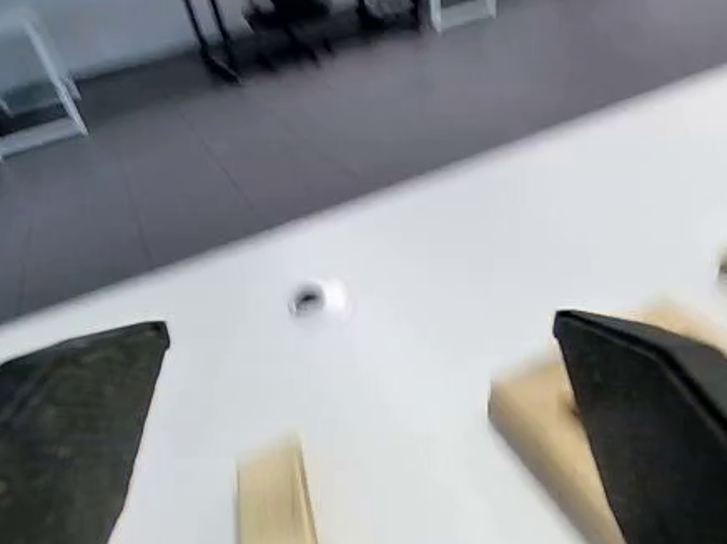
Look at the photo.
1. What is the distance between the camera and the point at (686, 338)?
Approx. 7.3 cm.
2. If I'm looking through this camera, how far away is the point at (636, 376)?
Approx. 7.4 cm.
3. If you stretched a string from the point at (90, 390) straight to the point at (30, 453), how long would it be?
Approx. 1.4 cm.
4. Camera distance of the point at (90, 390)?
Approx. 6.9 cm.
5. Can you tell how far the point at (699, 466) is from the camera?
Approx. 6.2 cm.
